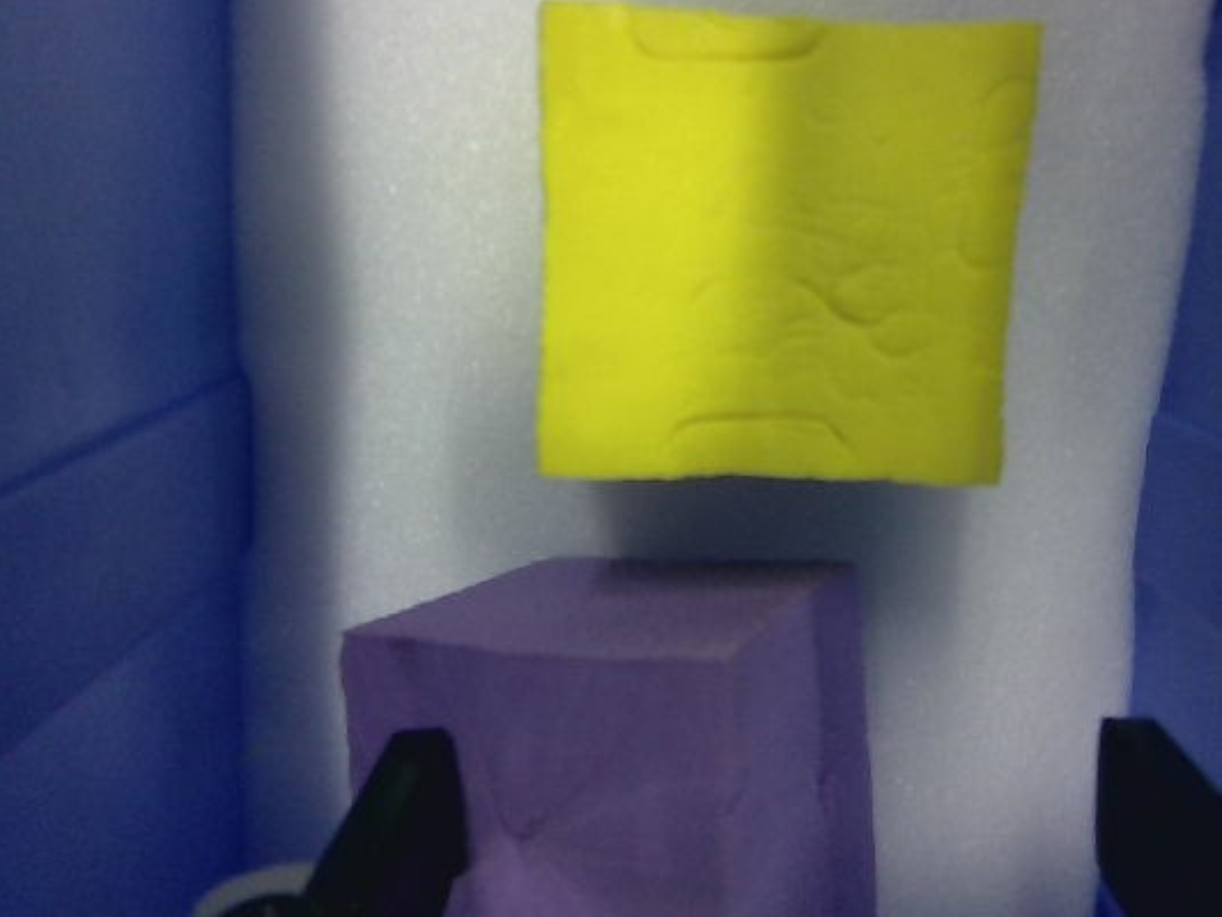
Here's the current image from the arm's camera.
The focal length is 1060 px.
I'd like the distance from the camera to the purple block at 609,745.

12.7 centimetres.

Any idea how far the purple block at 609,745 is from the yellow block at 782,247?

6.3 centimetres.

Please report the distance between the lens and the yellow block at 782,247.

12.9 centimetres.

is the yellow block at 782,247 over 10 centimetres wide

No.

